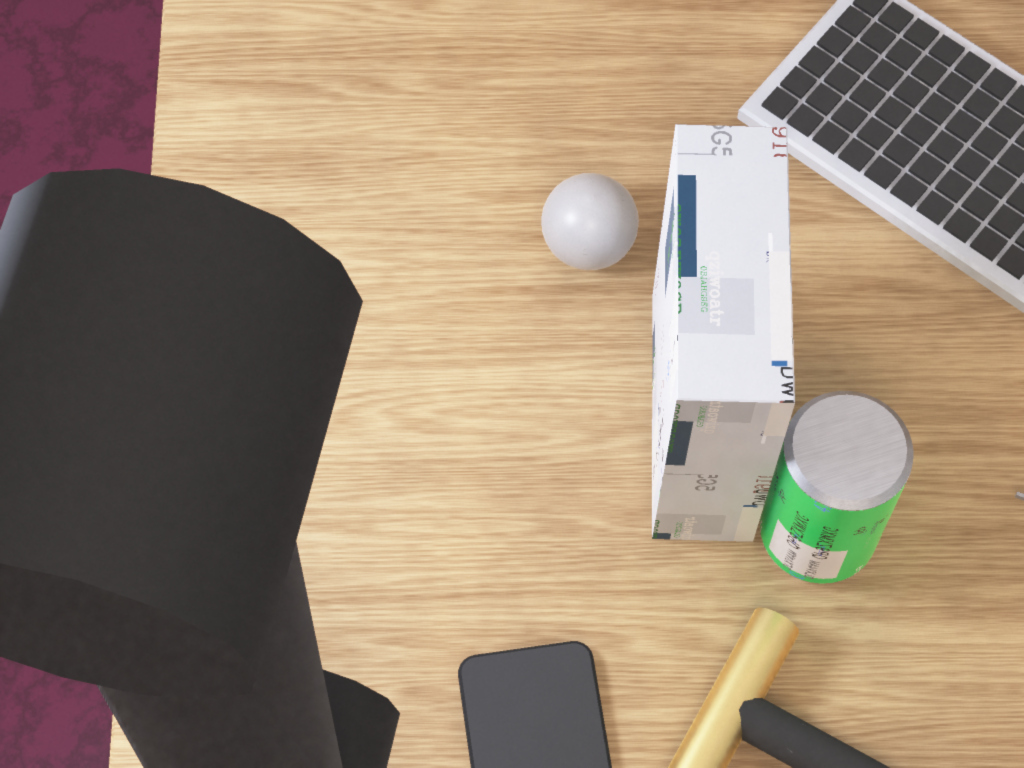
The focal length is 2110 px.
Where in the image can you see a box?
[721,332]

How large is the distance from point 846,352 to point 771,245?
208 millimetres

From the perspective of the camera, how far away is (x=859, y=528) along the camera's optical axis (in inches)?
42.76

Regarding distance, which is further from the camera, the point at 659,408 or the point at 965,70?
the point at 965,70

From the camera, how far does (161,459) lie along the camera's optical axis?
50.4cm

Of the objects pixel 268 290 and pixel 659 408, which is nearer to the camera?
pixel 268 290

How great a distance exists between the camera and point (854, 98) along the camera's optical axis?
1.277 m

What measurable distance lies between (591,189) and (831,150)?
159 millimetres

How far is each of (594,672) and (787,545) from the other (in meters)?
0.125

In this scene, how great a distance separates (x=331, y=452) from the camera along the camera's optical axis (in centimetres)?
120.0

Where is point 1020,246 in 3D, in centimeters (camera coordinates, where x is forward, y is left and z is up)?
(123.9, -29.9, 8.1)

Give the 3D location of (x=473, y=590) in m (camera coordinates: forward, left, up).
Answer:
(1.166, 0.021, -0.114)

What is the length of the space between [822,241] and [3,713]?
1089mm

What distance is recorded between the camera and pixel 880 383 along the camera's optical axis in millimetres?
1218

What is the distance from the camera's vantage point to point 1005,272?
1232mm

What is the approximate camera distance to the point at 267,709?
686 millimetres

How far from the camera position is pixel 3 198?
2.245 m

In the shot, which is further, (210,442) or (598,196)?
(598,196)
